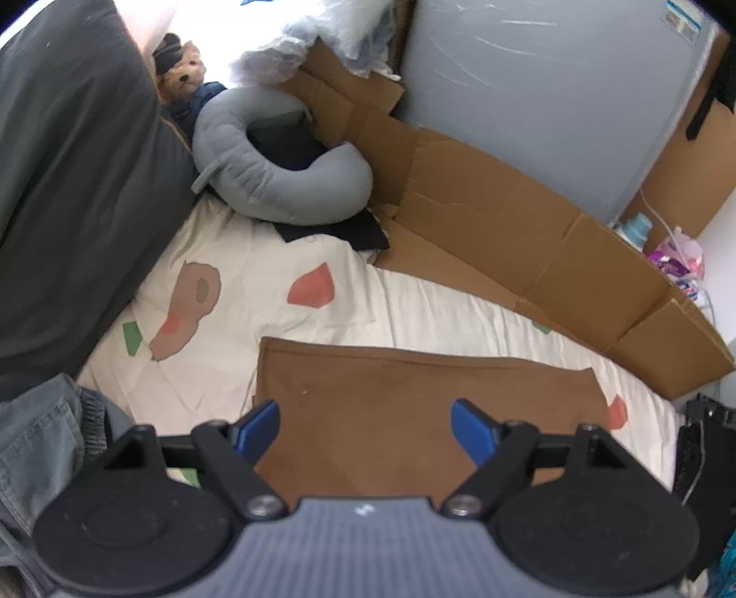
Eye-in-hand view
<question>How far from the brown garment at (391, 400) is the cream bedsheet at (230, 295), in cm?</question>
<answer>25.0 cm.</answer>
<question>How far is the cream bedsheet at (230, 295) from where the picture was taken, in cm?</question>
<answer>42.8 cm.</answer>
<question>At what distance from the camera does the brown garment at (391, 400) appear, in cm?</question>
<answer>42.2 cm.</answer>
<question>Where along the depth axis is the grey neck pillow at (276, 170), counting from the camera, in cm?</question>
<answer>41.9 cm.</answer>
<question>distance from camera to pixel (487, 306), in cm?</question>
<answer>53.9 cm.</answer>
<question>How far away does the teddy bear at (184, 74) sit from the point where this was shot, in cm?</question>
<answer>34.3 cm.</answer>
